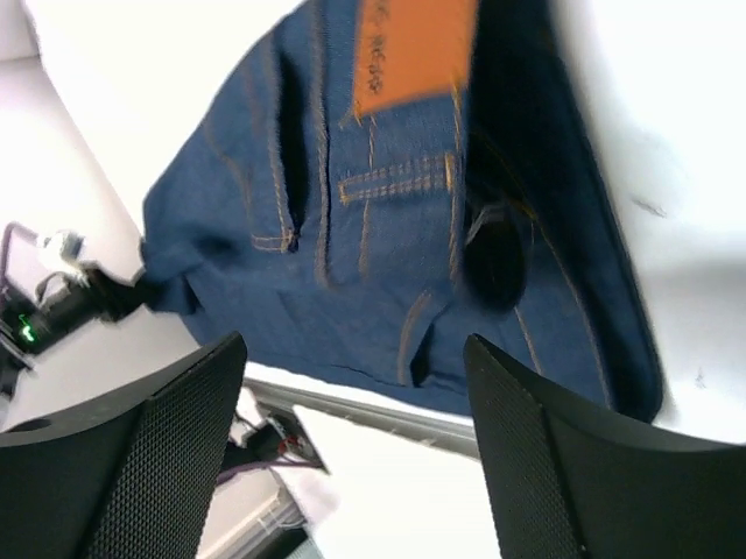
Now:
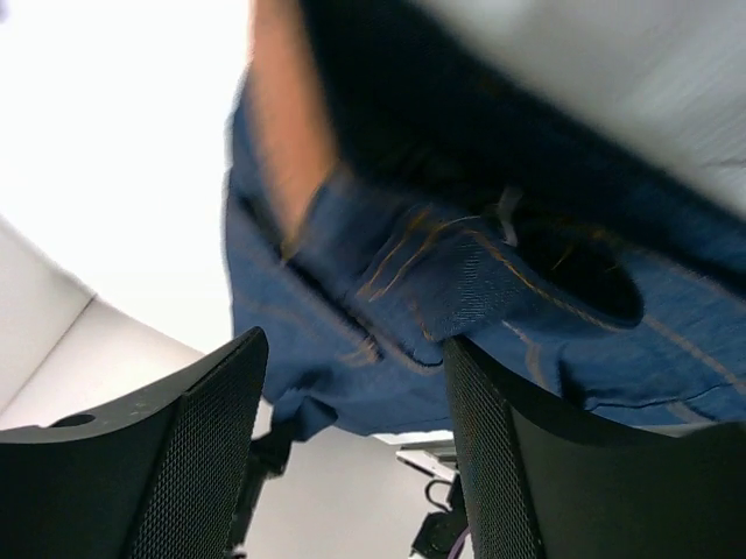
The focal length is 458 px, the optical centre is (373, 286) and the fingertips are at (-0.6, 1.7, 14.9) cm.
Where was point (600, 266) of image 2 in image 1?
[514, 251]
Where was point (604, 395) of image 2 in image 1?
[442, 377]
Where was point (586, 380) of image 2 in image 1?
[438, 356]
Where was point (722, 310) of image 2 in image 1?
[571, 324]
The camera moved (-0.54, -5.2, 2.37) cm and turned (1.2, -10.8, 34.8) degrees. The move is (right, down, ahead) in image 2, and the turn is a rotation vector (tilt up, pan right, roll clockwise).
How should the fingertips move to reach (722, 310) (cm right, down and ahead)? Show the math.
Match in image 1: (571, 324)
Lens distortion: small
Without the rotation = (571, 324) rotated by (-1.2, 10.8, -34.8) degrees = (666, 178)
Disparity in y = 178 − 310 = -132 px
Pixels from centre = 178 − 286 = -108 px
Depth = (focal length × move down − pixels from centre × move ahead) / disparity = (458 × (-5.2) − (-108) × 2.37) / (-132) = (-2381.6 − (-255.96)) / (-132) = -2125.64 / (-132) = 16.1 cm
Right of the camera = (x − centre x) × depth / focal length = (722 − 373) × 16.1 / 458 = 12.3 cm
Down from the camera = (y − centre y) × depth / focal length = (310 − 286) × 16.1 / 458 = 0.8 cm
From the fingertips = (right, down, depth) − fingertips = (12.3, 0.8, 16.1) − (-0.6, 1.7, 14.9) = (12.9, -0.9, 1.2) cm
Would closing now pinch that exact spot? no
